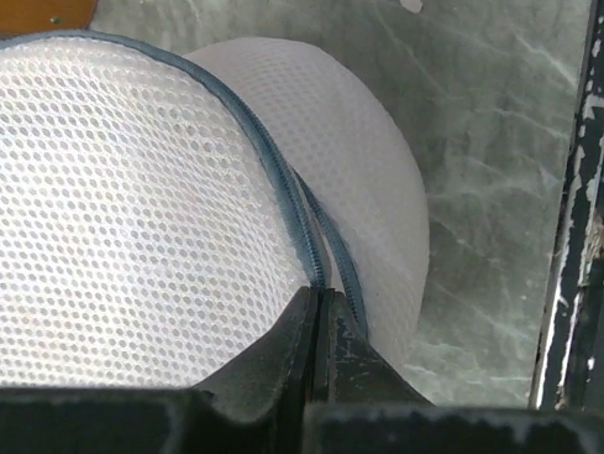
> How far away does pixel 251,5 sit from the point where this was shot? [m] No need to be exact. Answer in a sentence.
Pixel 251,5 is at a depth of 0.26 metres.
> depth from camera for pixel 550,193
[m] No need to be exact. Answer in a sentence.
Pixel 550,193 is at a depth of 0.22 metres.
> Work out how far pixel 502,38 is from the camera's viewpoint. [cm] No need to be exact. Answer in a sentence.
Relative to the camera, pixel 502,38 sits at a depth of 22 centimetres.
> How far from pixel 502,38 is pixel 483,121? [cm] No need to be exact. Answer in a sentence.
The Euclidean distance from pixel 483,121 to pixel 502,38 measures 3 centimetres.
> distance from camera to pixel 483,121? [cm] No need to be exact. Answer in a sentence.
From the lens, pixel 483,121 is about 22 centimetres away.
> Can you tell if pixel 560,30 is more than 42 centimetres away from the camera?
nope
